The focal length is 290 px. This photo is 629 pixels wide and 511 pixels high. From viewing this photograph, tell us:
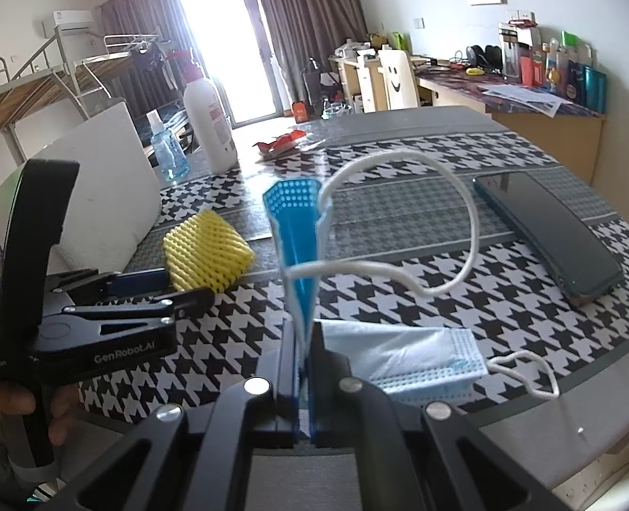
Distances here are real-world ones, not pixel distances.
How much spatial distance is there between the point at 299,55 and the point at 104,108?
7.857ft

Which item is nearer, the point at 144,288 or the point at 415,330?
the point at 415,330

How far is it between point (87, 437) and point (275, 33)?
3.85 metres

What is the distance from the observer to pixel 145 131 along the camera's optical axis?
8.500ft

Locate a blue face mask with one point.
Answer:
(296, 236)

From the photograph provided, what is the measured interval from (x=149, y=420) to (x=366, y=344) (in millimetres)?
97

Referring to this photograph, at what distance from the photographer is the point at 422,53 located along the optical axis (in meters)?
1.67

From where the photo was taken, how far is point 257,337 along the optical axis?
0.17 m

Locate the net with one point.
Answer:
(204, 255)

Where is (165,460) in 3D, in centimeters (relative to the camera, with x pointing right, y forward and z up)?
(-3.3, 4.6, -4.7)

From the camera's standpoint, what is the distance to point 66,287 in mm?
144

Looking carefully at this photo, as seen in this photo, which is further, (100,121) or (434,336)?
(100,121)

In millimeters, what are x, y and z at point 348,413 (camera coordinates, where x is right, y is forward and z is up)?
(10, 71, -44)

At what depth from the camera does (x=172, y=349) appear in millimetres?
129

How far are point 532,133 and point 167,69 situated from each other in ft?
11.78

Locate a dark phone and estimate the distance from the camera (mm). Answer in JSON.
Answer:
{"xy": [548, 236], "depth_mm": 165}

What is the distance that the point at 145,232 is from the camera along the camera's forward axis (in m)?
0.30

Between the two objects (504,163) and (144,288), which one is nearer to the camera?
(144,288)

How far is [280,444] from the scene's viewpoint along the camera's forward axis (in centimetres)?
6.5

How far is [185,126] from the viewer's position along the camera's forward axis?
3.13 metres
